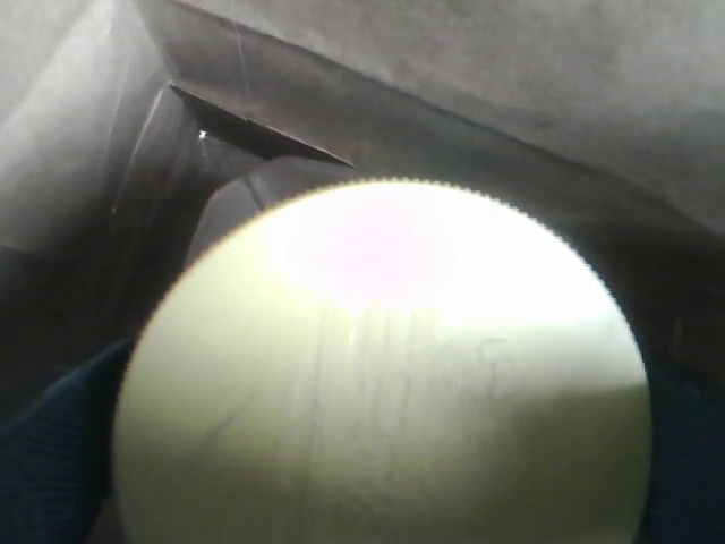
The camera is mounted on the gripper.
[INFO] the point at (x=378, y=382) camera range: 3 inches
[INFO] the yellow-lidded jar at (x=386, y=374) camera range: 3 inches
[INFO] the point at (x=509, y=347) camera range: 3 inches
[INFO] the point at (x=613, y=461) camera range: 3 inches
